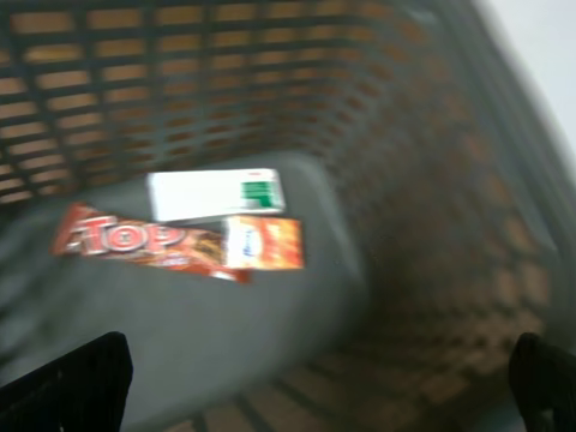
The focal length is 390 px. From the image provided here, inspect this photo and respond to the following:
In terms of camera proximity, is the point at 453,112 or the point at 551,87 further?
the point at 551,87

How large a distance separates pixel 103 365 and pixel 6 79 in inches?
8.98

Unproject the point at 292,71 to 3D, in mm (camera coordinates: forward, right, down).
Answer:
(333, 4, -124)

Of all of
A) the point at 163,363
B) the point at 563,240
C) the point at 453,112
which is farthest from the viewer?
the point at 163,363

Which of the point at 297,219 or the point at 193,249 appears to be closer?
the point at 193,249

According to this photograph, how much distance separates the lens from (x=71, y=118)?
11.44 inches

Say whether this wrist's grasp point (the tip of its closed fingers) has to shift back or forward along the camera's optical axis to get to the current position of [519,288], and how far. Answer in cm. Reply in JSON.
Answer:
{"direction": "forward", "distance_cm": 16.1}

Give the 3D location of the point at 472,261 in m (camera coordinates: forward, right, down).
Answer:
(0.298, 0.147, 0.036)

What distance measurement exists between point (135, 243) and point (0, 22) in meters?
0.206

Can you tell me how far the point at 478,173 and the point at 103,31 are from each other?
0.262 meters

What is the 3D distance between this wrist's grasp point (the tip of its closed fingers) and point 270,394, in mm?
272

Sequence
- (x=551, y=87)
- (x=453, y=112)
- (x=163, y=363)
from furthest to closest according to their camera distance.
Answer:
(x=551, y=87) > (x=163, y=363) > (x=453, y=112)

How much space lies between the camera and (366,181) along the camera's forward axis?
1.306ft

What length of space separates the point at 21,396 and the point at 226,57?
0.265 meters

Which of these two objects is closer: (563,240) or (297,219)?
(563,240)

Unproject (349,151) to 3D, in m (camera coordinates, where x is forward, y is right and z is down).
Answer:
(0.408, 0.066, -0.068)

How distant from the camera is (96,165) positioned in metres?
0.356

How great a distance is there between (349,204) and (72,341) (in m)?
0.297

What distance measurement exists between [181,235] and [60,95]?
0.531 feet

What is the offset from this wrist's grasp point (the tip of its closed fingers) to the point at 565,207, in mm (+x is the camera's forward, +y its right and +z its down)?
(136, 169, -40)

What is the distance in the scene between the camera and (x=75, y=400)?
0.079 meters

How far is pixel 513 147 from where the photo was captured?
25.0 centimetres

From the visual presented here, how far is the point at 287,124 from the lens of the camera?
1.348 ft

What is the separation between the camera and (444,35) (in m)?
0.271

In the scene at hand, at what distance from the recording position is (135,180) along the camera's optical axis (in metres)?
0.402

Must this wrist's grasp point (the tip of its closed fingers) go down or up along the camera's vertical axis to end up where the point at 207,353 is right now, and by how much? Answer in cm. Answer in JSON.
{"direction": "down", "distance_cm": 9.7}

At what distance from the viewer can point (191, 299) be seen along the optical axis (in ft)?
1.278
